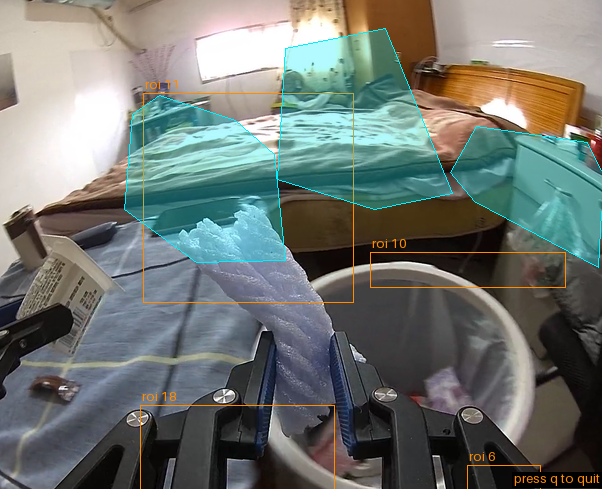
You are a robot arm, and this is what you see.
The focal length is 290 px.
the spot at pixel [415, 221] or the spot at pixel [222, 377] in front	spot at pixel [222, 377]
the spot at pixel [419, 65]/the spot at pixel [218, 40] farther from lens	spot at pixel [218, 40]
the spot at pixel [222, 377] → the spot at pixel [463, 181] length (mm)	825
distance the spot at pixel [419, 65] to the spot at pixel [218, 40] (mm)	1896
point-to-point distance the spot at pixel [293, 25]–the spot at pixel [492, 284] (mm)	2660
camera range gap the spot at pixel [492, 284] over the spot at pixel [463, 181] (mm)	143
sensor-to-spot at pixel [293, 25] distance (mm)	2146
